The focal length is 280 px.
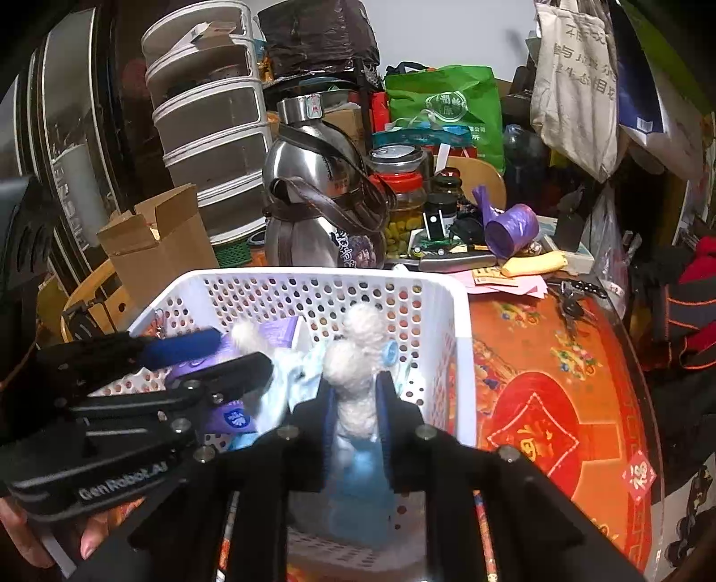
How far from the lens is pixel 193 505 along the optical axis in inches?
1.81

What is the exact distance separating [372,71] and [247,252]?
76.4 centimetres

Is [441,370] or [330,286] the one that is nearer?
[441,370]

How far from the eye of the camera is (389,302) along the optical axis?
23.8 cm

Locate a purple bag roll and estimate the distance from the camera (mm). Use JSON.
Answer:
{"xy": [510, 228], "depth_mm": 356}

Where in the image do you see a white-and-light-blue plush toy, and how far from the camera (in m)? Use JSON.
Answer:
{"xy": [354, 358], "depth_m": 0.108}

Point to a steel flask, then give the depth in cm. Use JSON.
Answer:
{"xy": [309, 188], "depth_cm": 25.2}

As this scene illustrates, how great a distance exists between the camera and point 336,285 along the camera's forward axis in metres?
0.244

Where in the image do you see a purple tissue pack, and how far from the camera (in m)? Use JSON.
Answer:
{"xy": [277, 333], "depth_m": 0.240}

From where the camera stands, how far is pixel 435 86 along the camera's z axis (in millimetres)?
618

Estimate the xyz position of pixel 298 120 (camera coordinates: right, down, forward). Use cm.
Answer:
(-6.2, -20.7, 24.9)

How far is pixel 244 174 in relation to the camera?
0.441 m

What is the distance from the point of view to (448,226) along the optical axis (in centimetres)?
41.4

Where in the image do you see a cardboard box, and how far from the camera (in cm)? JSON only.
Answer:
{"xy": [157, 242], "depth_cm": 33.5}

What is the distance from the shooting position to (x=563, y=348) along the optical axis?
27.3 centimetres

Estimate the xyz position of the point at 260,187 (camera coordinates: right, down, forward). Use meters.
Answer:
(-0.182, -0.232, 0.476)

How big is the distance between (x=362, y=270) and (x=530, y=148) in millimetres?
871

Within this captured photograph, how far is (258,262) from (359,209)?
0.255 metres

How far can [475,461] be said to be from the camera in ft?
0.217

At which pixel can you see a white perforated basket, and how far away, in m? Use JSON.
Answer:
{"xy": [461, 340], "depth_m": 0.157}

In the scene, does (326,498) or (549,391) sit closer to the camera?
(326,498)

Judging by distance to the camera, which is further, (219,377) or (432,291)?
(432,291)

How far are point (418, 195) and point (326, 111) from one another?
1.712 feet
